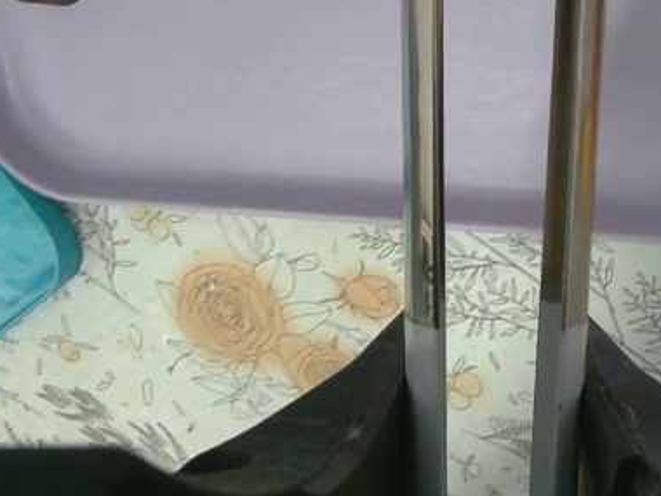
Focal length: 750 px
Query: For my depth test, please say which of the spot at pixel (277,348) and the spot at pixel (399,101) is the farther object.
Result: spot at pixel (277,348)
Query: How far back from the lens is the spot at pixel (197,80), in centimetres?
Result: 24.4
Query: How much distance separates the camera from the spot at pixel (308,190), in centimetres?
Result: 24.1
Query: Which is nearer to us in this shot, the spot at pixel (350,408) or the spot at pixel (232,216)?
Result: spot at pixel (350,408)
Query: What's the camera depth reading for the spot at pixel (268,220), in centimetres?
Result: 25.9
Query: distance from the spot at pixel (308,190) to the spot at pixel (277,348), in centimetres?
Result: 6.8
